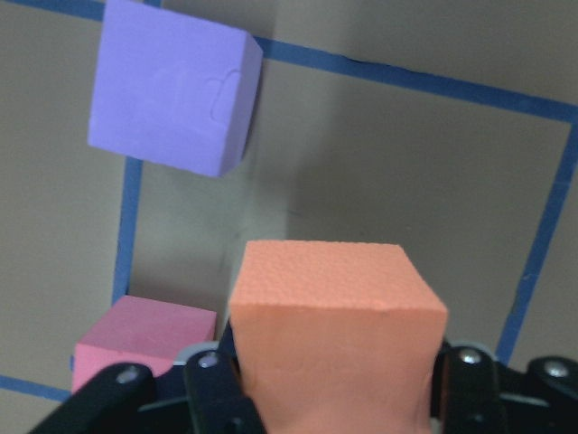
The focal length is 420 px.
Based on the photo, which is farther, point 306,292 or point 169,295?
point 169,295

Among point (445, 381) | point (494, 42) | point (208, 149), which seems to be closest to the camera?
point (445, 381)

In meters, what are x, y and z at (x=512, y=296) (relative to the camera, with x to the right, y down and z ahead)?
(0.127, 0.044, 0.240)

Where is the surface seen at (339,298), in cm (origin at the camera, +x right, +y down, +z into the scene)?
(1.3, 2.1, 11.2)

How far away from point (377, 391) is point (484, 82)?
0.18 meters

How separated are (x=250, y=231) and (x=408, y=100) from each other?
0.371ft

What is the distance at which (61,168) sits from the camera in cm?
24.2

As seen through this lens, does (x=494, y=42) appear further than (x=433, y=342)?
Yes

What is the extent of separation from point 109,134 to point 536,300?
0.787ft

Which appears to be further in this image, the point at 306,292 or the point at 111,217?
the point at 111,217

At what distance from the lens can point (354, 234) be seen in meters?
0.24

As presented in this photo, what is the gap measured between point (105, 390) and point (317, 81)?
181 millimetres

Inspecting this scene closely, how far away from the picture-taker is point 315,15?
223 mm

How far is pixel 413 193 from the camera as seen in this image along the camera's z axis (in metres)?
0.23

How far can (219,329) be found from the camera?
0.810 ft

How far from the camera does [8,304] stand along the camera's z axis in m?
0.26

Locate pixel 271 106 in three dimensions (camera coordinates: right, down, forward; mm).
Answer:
(-11, -62, 230)

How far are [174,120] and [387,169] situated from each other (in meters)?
0.12

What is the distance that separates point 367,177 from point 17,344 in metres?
0.24

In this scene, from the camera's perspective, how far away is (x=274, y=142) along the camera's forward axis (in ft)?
0.76

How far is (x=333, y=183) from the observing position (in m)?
0.23

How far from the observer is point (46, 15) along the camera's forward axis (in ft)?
0.75

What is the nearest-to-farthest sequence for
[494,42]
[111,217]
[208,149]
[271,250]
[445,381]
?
[445,381] → [271,250] → [208,149] → [494,42] → [111,217]
